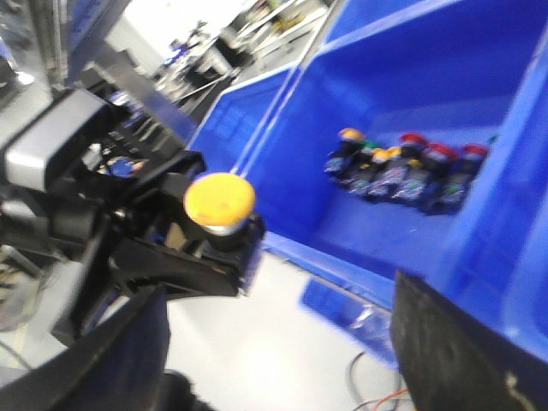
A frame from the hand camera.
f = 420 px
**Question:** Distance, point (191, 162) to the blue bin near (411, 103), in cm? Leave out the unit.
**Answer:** 44.6

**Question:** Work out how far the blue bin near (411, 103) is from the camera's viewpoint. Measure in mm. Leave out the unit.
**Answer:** 658

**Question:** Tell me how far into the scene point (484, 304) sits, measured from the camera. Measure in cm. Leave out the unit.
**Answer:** 28.5

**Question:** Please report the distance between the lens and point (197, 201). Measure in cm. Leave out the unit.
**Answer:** 22.5

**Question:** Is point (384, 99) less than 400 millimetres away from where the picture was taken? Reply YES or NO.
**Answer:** NO

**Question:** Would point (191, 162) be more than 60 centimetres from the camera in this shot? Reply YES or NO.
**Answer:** NO

